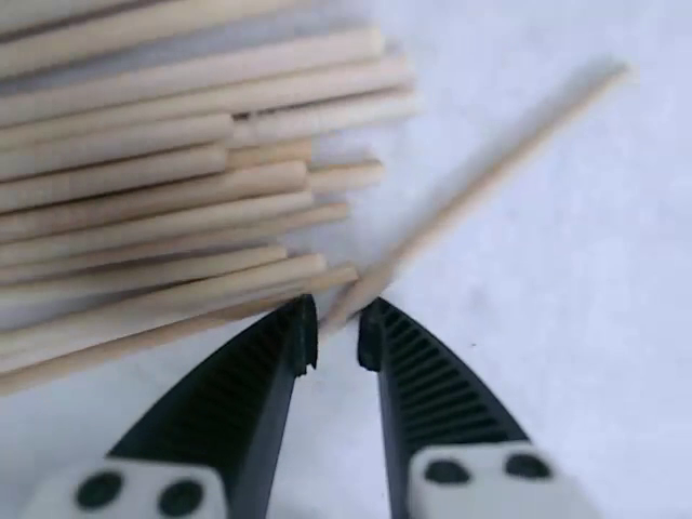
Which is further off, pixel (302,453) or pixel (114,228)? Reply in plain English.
Measured from the camera, the farther of pixel (302,453) and pixel (114,228) is pixel (302,453).
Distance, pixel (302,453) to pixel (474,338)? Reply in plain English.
Taking depth into account, pixel (302,453) and pixel (474,338) are 0.082m apart.
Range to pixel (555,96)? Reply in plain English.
The distance from the camera to pixel (555,96) is 0.117m.
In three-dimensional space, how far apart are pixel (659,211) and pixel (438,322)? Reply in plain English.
The estimated distance from pixel (438,322) to pixel (659,211) is 0.067m.
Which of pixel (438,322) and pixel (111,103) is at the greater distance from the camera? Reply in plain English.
Of pixel (438,322) and pixel (111,103), the one with the larger depth is pixel (438,322).
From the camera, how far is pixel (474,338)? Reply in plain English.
Looking through the camera, pixel (474,338) is about 0.153m away.
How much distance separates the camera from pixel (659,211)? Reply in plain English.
The range from the camera to pixel (659,211) is 0.134m.
